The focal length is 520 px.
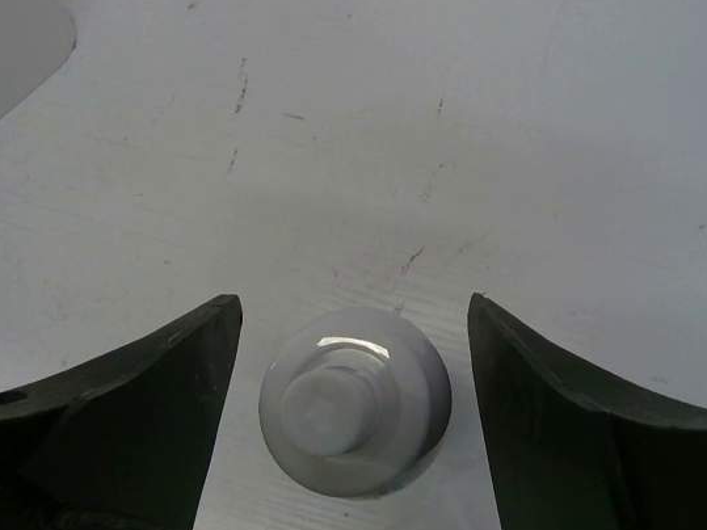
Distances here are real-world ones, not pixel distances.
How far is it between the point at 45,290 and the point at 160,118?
4.21 inches

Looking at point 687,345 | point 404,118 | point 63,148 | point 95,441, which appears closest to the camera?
point 95,441

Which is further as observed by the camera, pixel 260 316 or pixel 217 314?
pixel 260 316

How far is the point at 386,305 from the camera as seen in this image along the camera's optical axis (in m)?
0.240

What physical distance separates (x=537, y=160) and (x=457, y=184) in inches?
1.59

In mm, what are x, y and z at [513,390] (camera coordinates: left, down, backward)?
(-33, 26, -104)

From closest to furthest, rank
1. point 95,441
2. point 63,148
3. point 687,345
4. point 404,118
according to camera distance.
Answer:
point 95,441 < point 687,345 < point 404,118 < point 63,148

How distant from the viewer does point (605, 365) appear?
0.220 m

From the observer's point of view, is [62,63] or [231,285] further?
[62,63]

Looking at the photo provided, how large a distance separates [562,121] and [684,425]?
8.59 inches

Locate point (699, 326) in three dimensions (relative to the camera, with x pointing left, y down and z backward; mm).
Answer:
(-152, 27, -218)

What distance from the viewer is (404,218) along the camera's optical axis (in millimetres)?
248

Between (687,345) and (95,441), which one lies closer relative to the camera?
(95,441)

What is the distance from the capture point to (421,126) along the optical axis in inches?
10.11

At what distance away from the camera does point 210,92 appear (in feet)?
0.913

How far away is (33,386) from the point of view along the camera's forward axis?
0.084 metres

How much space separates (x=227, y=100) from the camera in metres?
0.276

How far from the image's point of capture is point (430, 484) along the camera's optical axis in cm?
22.0

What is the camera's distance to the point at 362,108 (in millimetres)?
264

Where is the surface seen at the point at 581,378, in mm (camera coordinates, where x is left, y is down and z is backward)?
(-39, 20, -87)

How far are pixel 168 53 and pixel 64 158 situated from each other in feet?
0.265

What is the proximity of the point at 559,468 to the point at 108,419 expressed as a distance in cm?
7.0

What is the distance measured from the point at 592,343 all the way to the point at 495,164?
9.4 cm
